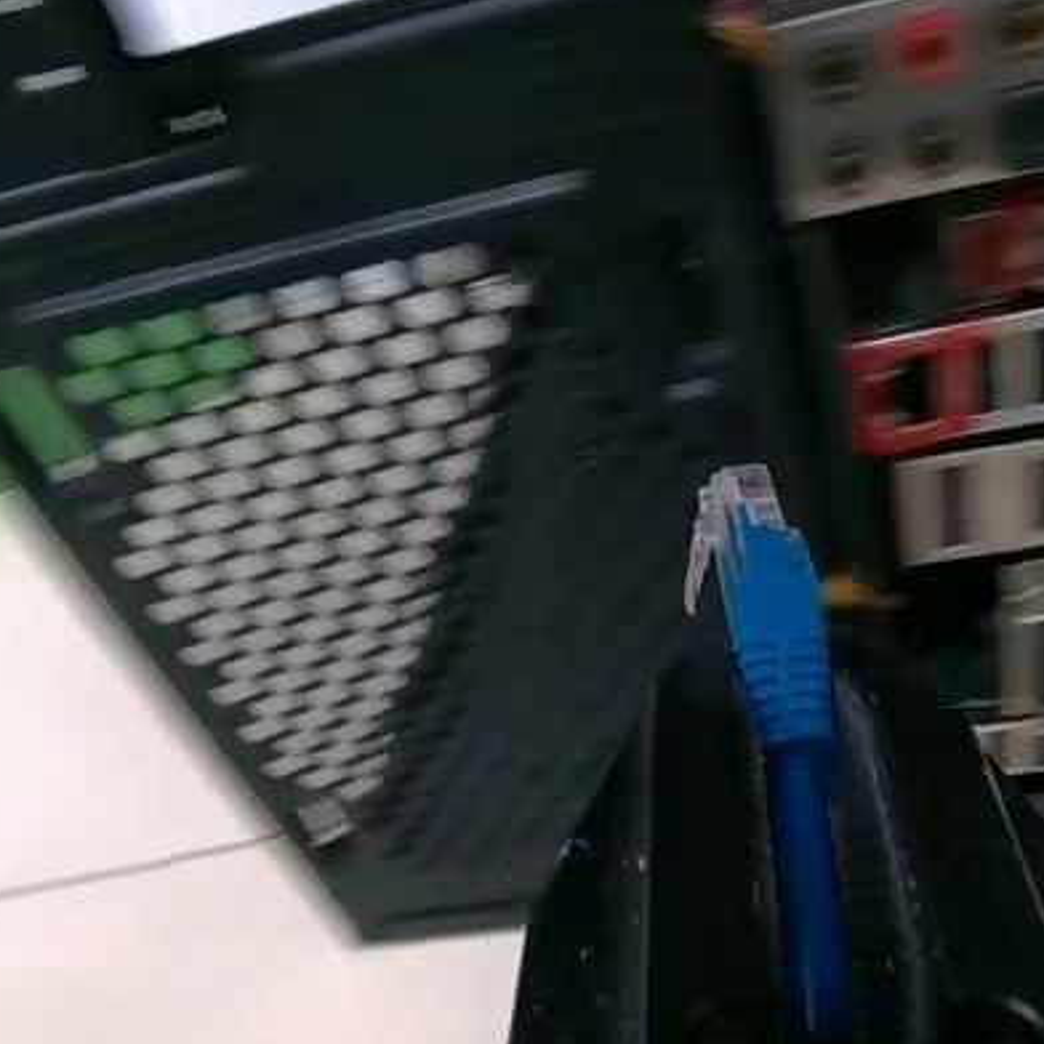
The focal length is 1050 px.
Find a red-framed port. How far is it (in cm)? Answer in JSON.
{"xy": [952, 350], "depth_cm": 16.0}
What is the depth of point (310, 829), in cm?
22.2
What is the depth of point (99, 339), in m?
0.150
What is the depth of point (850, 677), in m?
0.080
